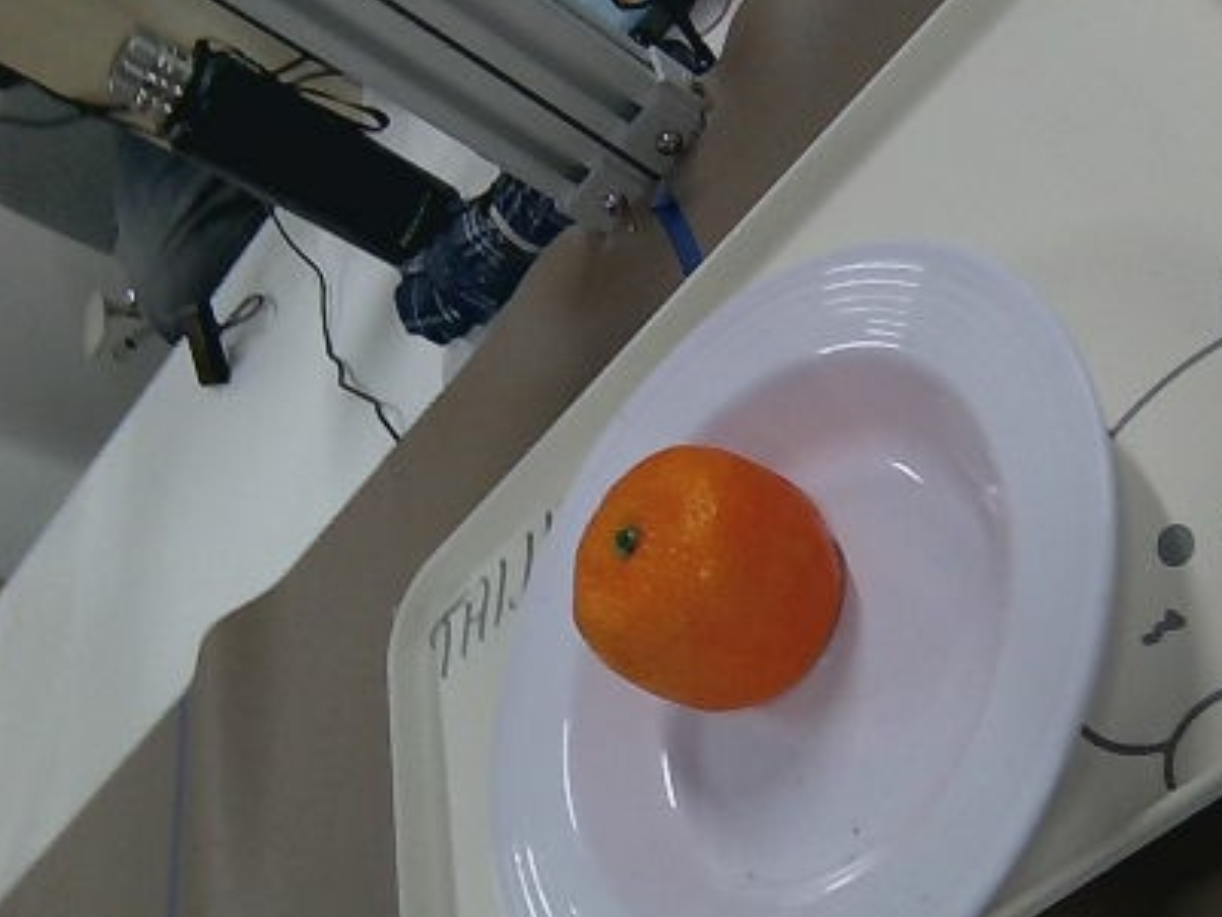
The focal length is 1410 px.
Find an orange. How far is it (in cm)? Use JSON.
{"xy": [708, 559], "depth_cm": 36.0}
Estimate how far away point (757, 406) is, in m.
0.413
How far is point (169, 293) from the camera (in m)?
1.392
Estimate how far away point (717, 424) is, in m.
0.419
